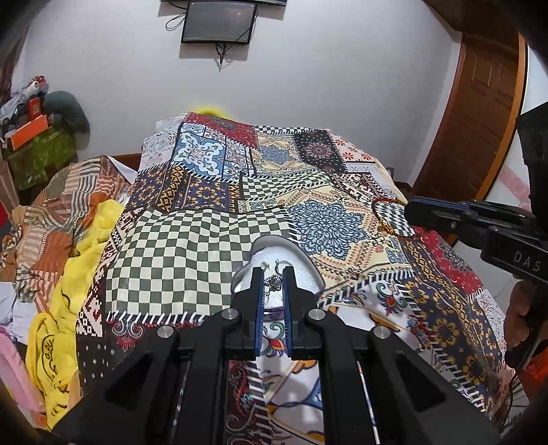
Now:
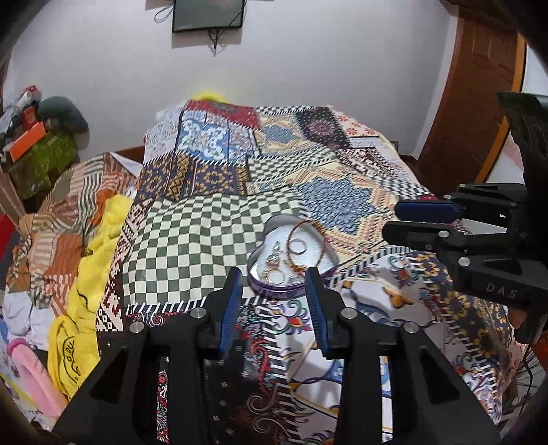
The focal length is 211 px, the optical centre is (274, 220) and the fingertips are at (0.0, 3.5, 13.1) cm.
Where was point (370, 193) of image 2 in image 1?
[362, 218]
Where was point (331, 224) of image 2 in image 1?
[320, 248]
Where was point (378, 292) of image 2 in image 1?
[364, 318]
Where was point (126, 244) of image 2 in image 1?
[113, 250]
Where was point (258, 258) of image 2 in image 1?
[243, 277]
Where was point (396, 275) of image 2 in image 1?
[383, 302]
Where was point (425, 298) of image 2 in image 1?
[412, 325]
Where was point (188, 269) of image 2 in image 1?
[172, 283]
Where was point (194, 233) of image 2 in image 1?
[181, 246]
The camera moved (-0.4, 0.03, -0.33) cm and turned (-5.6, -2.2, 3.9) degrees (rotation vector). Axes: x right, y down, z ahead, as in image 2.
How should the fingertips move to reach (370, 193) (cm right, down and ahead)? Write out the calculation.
Same point in image 1: (362, 218)
Lens distortion: small
With the camera's turn undone = (362, 218) rotated by (5.6, 2.2, -3.9) degrees = (371, 191)
Shift in y = 191 - 193 = -2 px, too small to triangulate
Depth by eye ~ 32.8 cm
Right of the camera ~ 16.2 cm
Down from the camera ~ -4.6 cm
Offset = (right, down, depth) - fingertips = (16.2, -4.6, 32.8) - (0.0, 3.5, 13.1) = (16.2, -8.1, 19.7) cm
Between the fingers? no
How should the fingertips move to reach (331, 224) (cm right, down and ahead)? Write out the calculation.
Same point in image 1: (320, 248)
Lens distortion: small
With the camera's turn undone = (320, 248) rotated by (5.6, 2.2, -3.9) degrees = (329, 224)
Shift in x = 329 - 331 = -2 px, too small to triangulate
Depth by eye ~ 29.5 cm
Right of the camera ~ 8.2 cm
Down from the camera ~ 0.6 cm
Offset = (right, down, depth) - fingertips = (8.2, 0.6, 29.5) - (0.0, 3.5, 13.1) = (8.2, -2.9, 16.4) cm
Between the fingers? no
